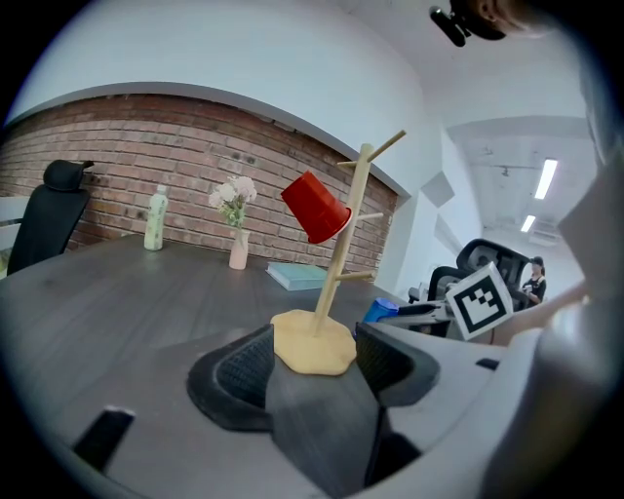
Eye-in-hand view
What depth would a depth sensor at the camera report for the surface at (437, 263) in mm?
1707 mm
What's the z-distance of the surface at (331, 231) from the camera in mm?
172 mm
depth of the surface at (283, 207)
(in mm)
716 mm
